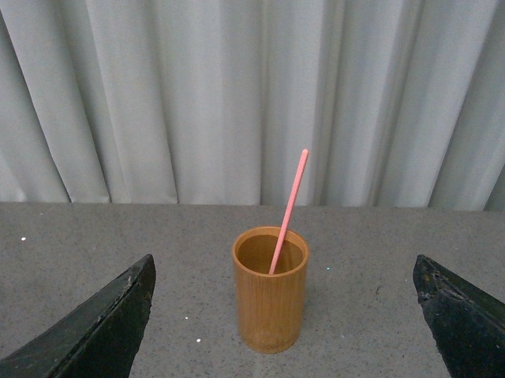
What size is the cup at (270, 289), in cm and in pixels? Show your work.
Actual span: about 14.9 cm
Opposite edges: (270, 227), (270, 353)
Apparent span = 353 - 227 = 126 px
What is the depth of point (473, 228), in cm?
58.4
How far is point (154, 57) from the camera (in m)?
0.515
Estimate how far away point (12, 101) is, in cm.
53.8
